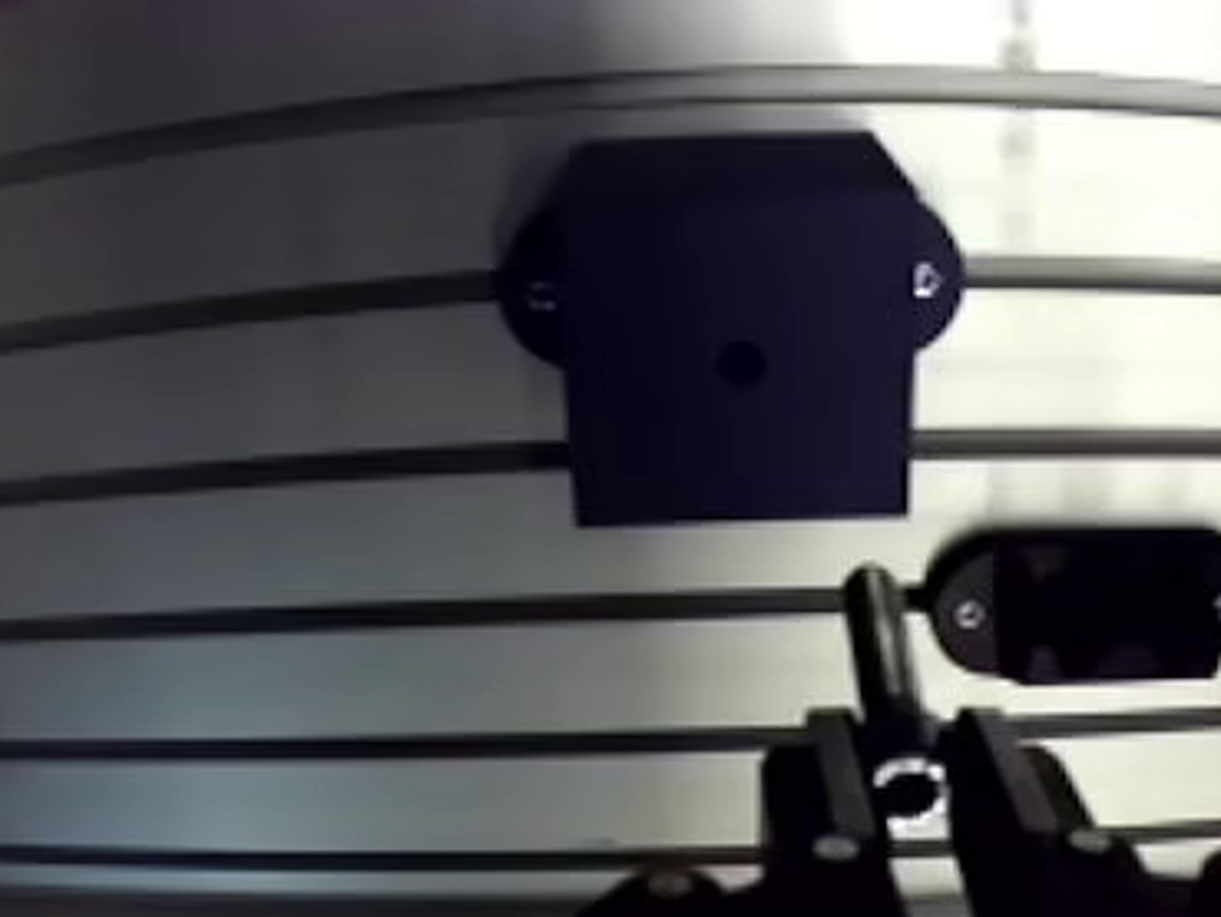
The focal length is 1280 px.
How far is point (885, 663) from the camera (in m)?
0.191
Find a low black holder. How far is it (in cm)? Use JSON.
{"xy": [732, 273], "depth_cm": 25.1}
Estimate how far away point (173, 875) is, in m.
0.440
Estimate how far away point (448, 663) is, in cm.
38.7
